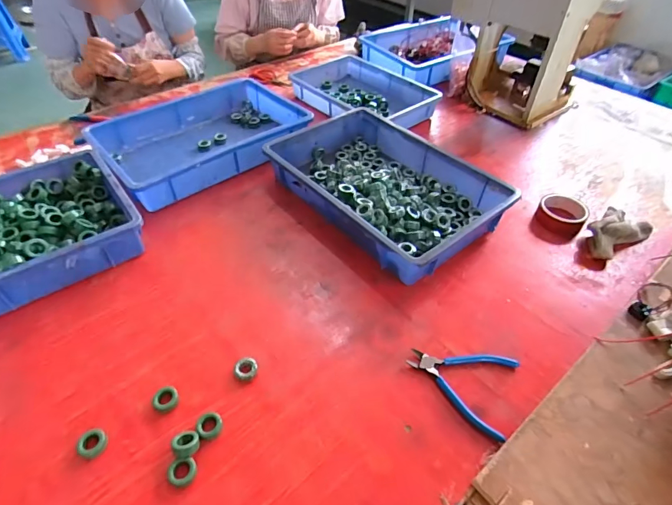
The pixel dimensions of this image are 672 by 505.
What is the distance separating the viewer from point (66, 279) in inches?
25.08

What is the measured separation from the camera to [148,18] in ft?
3.998

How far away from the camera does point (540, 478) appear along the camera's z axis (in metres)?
0.451

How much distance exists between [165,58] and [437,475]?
1374mm

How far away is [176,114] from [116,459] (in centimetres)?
79.8

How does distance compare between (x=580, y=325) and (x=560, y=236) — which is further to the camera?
(x=560, y=236)

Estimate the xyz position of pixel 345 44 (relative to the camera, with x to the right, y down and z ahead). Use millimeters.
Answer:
(36, -761, 1446)

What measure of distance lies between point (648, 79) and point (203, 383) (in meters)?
2.776

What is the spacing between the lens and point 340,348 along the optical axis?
0.575 metres

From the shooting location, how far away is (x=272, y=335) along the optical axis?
23.02 inches

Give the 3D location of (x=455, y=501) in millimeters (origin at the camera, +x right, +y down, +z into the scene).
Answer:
(135, 282, 448)

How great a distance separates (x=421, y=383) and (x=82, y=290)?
1.821 feet

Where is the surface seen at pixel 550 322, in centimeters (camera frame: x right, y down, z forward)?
(33.6, 10.9, 61.6)

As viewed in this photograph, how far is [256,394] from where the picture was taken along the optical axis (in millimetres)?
525

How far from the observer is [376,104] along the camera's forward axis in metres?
1.066

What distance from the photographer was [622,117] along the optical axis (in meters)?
1.084

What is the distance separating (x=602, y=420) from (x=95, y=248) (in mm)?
769

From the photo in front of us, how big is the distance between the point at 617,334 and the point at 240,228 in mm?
644

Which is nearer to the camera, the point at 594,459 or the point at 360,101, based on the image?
the point at 594,459

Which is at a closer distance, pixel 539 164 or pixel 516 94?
pixel 539 164

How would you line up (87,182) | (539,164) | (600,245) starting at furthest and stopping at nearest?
(539,164) → (87,182) → (600,245)

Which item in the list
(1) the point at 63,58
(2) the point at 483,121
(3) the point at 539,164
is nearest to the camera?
(3) the point at 539,164

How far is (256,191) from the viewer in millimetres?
832
